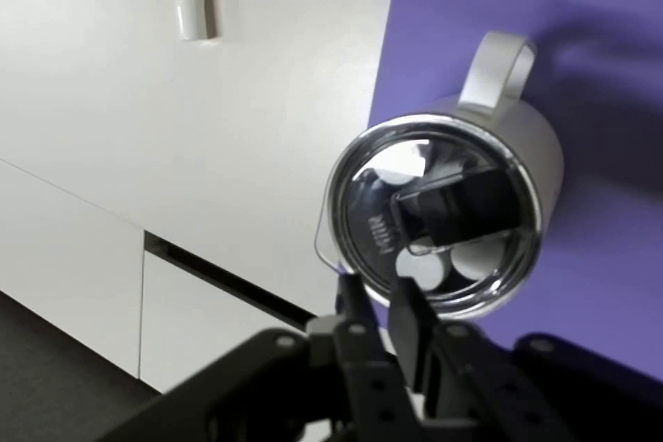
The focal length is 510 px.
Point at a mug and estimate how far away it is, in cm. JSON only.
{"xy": [445, 179], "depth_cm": 19.2}
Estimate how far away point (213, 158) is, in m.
0.38
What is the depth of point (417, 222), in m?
0.20
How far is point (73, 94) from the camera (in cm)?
42.7
